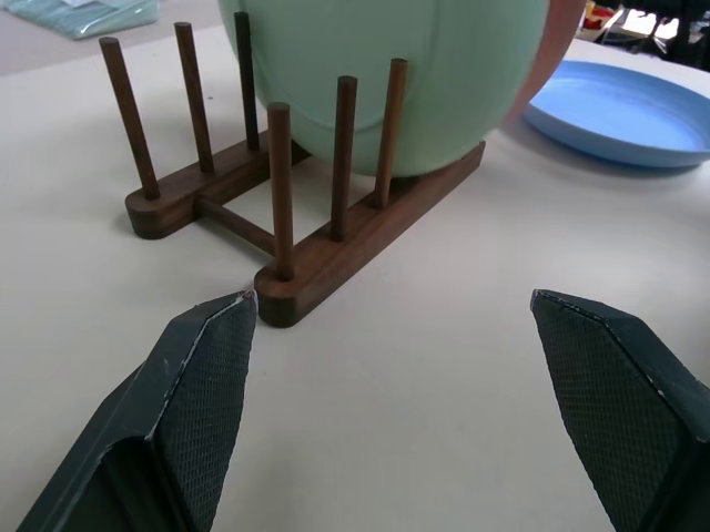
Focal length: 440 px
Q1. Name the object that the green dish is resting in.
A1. the wooden rack

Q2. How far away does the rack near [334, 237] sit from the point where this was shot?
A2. ~0.227 m

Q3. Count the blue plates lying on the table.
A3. There is one blue plate on the table.

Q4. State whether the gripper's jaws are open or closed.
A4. open

